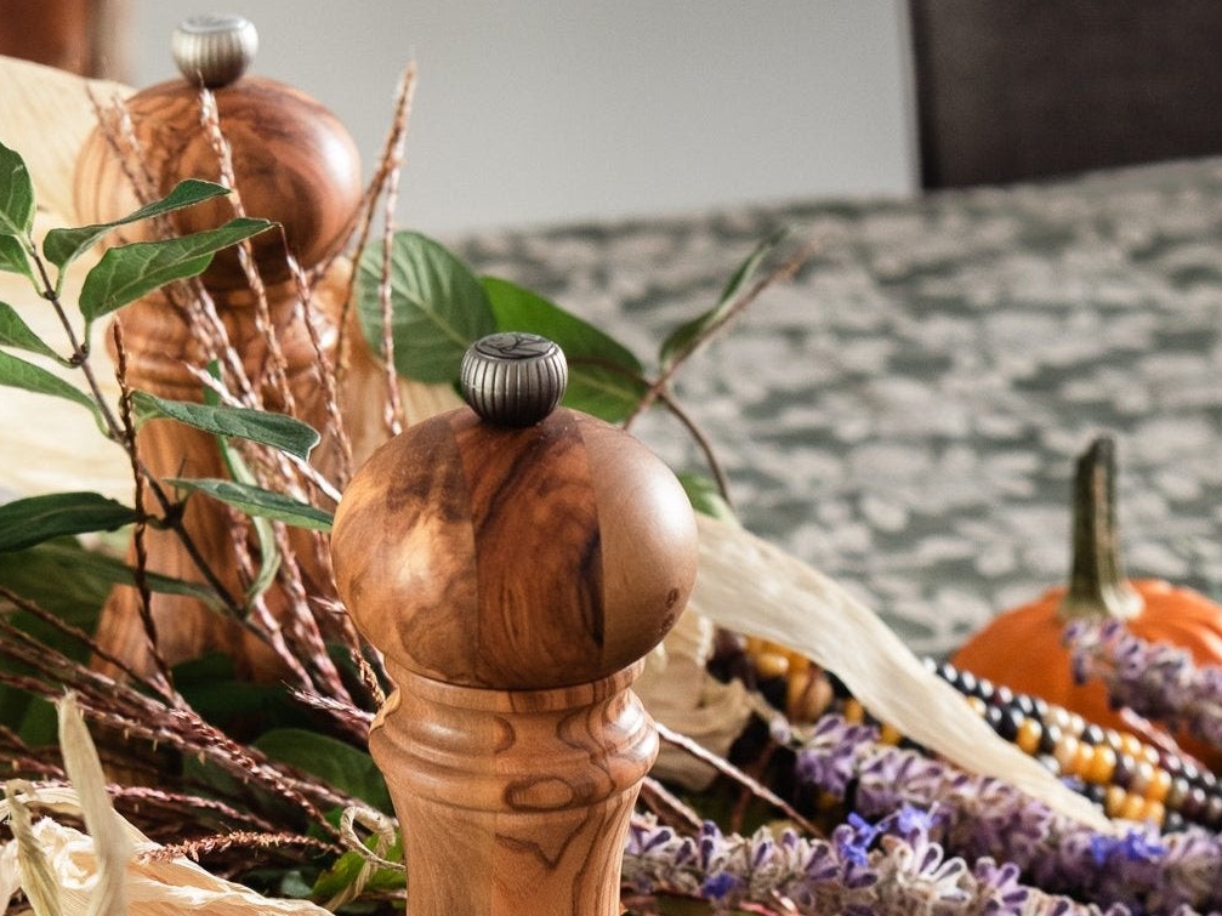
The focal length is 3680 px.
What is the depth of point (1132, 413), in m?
1.080
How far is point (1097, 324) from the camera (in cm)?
114.0
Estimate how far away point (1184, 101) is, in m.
1.356
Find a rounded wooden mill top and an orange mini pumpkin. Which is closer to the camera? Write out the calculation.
Rounded wooden mill top: pixel (515, 536), depth ≈ 50.8 cm
Orange mini pumpkin: pixel (1113, 598), depth ≈ 86.6 cm
Depths: 50.8 < 86.6
Closer: rounded wooden mill top
